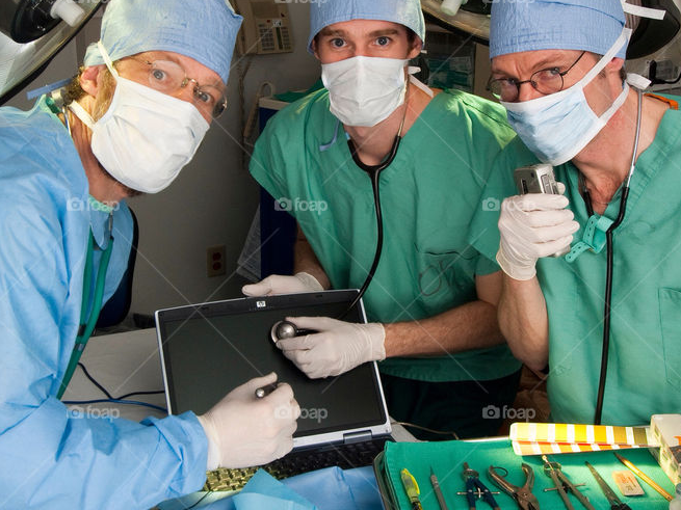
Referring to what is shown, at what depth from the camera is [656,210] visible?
4.19ft

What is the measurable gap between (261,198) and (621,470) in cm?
231

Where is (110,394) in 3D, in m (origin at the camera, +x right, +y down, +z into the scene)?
(-0.43, 0.26, 1.50)

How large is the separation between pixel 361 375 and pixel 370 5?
664 mm

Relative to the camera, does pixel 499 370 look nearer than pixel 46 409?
No

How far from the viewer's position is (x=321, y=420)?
4.42 feet

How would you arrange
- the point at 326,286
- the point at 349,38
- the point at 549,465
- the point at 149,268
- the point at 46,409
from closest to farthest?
the point at 46,409, the point at 549,465, the point at 349,38, the point at 326,286, the point at 149,268

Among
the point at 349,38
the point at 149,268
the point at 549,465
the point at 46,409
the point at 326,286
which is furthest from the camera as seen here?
the point at 149,268

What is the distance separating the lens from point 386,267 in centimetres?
168

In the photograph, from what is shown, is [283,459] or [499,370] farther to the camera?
[499,370]

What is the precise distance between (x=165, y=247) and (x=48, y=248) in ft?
7.95

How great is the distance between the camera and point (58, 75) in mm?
2760

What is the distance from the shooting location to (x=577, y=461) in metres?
1.16

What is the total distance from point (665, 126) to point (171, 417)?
2.82 ft

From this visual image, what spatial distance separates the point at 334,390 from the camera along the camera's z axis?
138cm

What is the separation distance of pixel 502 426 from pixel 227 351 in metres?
0.71

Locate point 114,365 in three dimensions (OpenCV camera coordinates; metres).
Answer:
(-0.46, 0.22, 1.62)

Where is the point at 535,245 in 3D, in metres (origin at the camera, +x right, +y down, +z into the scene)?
(0.29, -0.01, 1.23)

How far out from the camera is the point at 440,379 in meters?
1.69

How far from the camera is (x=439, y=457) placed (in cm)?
116

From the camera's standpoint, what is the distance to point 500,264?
1336mm

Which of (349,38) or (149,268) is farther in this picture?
(149,268)

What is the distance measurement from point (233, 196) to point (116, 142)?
2.30m
